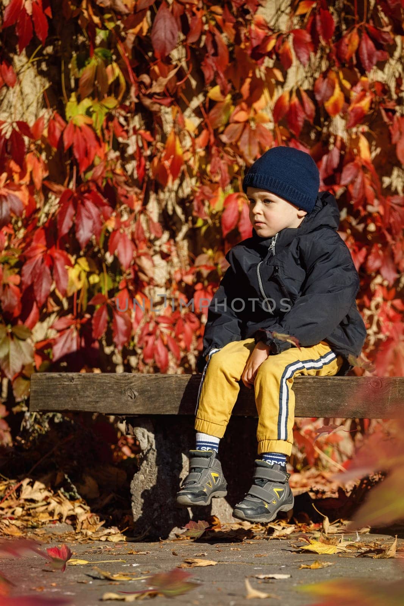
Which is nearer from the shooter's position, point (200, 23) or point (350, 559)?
point (350, 559)

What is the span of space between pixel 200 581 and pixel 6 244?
4360 mm

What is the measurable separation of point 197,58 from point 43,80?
899mm

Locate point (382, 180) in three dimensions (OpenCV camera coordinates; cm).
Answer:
(111, -75, 782)

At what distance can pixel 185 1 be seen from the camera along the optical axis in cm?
662

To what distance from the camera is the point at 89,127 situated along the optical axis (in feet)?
22.4

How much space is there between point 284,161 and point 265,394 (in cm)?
119

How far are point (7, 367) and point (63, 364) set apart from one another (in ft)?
2.10

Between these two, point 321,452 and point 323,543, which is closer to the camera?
point 323,543

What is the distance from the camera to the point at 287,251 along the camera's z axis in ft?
16.2

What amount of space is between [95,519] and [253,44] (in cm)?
282

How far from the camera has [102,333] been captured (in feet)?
21.7

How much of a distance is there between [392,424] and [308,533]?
311 cm

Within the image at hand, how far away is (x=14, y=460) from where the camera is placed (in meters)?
6.31

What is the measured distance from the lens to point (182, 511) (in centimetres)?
525

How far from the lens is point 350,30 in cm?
724

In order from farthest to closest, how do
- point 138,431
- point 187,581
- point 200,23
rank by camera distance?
point 200,23
point 138,431
point 187,581

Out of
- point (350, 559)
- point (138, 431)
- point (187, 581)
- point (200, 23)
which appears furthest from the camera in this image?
point (200, 23)

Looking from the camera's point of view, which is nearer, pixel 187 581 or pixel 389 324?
pixel 187 581

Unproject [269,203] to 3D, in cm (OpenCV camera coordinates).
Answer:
(27, -39, 505)

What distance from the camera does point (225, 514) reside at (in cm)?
537

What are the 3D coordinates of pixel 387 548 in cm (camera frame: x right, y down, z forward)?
(52, 68, 355)

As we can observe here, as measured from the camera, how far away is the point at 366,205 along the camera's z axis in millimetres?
7238
